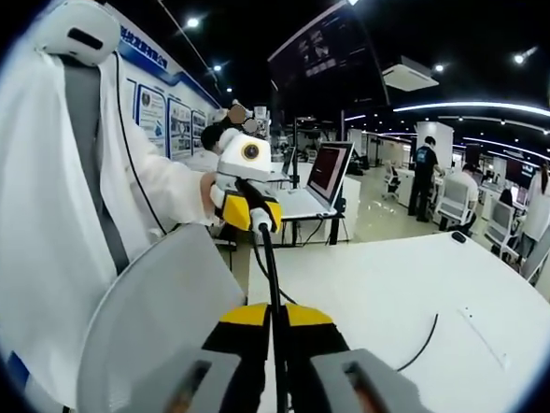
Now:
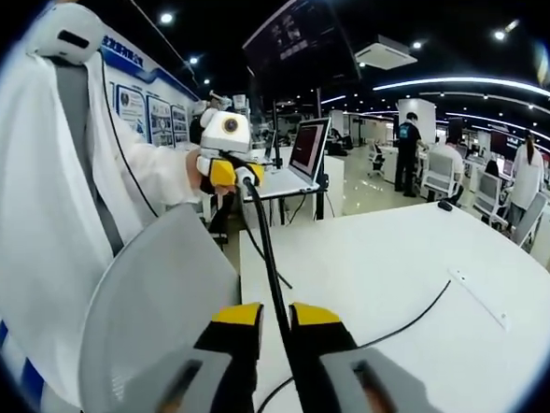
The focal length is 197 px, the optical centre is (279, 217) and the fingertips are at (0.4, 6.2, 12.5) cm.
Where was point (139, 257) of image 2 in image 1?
[146, 276]
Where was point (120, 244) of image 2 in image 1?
[125, 258]
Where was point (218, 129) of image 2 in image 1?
[237, 154]
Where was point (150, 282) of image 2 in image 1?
[155, 302]
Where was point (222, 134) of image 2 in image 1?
[241, 160]
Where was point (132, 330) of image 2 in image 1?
[133, 348]
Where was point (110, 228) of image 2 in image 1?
[115, 242]
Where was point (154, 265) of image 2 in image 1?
[160, 285]
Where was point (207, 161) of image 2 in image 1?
[222, 193]
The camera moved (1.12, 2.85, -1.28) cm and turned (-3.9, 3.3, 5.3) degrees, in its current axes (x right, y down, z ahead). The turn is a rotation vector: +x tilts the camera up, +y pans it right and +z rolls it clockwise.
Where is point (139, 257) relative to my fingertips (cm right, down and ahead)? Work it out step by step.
Same point in image 1: (146, 276)
Lens distortion: too large to triangulate
Depth by eye ≈ 23.3 cm
Right of the camera ≈ -20.5 cm
Down from the camera ≈ 5.9 cm
From the fingertips = (right, down, depth) - fingertips = (-20.5, 5.9, 23.3) - (0.4, 6.2, 12.5) = (-20.9, -0.3, 10.8) cm
Would closing now pinch that exact spot? no
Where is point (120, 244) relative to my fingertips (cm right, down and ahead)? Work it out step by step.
Same point in image 1: (125, 258)
Lens distortion: too large to triangulate
Depth by eye ≈ 22.3 cm
Right of the camera ≈ -23.7 cm
Down from the camera ≈ 4.1 cm
From the fingertips = (right, down, depth) - fingertips = (-23.7, 4.1, 22.3) - (0.4, 6.2, 12.5) = (-24.1, -2.1, 9.8) cm
Would closing now pinch that exact spot? no
